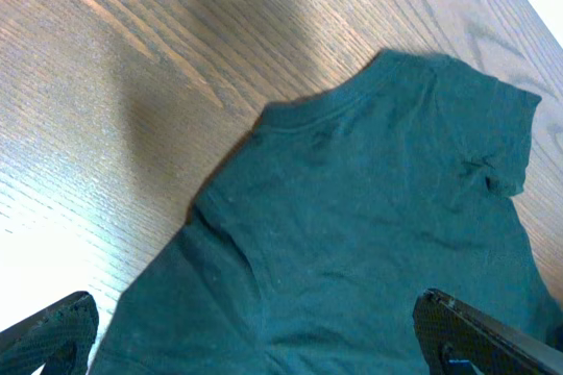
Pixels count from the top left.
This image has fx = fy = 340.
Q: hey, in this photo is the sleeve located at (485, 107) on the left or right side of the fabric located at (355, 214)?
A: right
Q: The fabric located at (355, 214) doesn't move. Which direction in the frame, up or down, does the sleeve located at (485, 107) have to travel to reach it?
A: down
